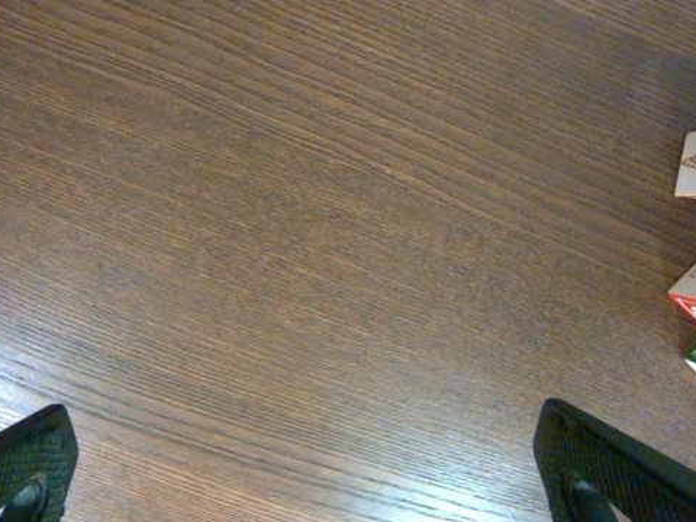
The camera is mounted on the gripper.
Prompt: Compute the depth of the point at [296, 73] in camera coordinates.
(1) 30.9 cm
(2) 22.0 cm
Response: (2)

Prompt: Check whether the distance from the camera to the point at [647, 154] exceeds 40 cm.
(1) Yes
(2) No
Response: (2)

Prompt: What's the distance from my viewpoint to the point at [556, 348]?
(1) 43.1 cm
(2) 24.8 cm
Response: (2)

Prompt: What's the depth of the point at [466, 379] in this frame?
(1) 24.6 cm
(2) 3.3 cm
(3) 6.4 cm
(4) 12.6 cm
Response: (1)

